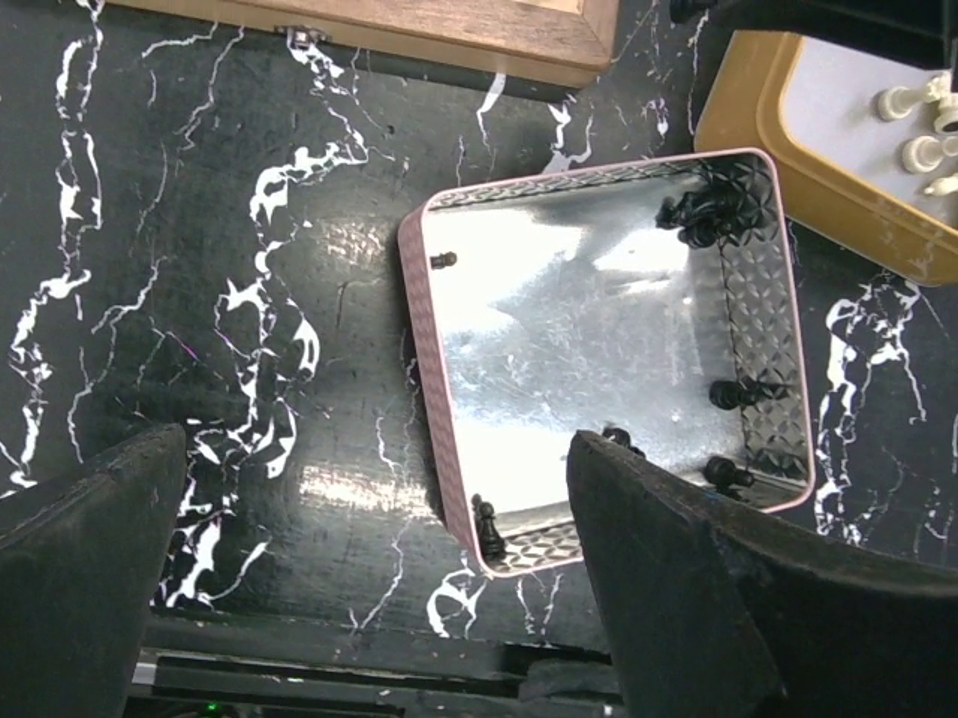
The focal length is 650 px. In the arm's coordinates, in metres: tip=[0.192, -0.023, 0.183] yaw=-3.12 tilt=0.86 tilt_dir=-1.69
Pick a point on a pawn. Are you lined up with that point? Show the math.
Pawn: at (925, 150)
Spot straight below the gripper: (319, 390)
Gap right in the picture ≈ 0.325 m
Gap up in the picture ≈ 0.130 m
Picture right, in the arm's axes = (cos(yaw), sin(yaw)) = (cos(-3.12), sin(-3.12)) = (-1.000, -0.022)
Picture up, in the arm's axes = (-sin(yaw), cos(yaw)) = (0.022, -1.000)
Move = gap right × picture right + gap up × picture up = 0.325 × (-1.000, -0.022) + 0.130 × (0.022, -1.000) = (-0.322, -0.137) m
Goal = tip + move = (0.192, -0.023) + (-0.322, -0.137) = (-0.130, -0.160) m
Length of the move = √((-0.322)² + (-0.137)²) = 0.350 m
Lined up (within 0.02 m)? 0.350 ≥ 0.02, so no
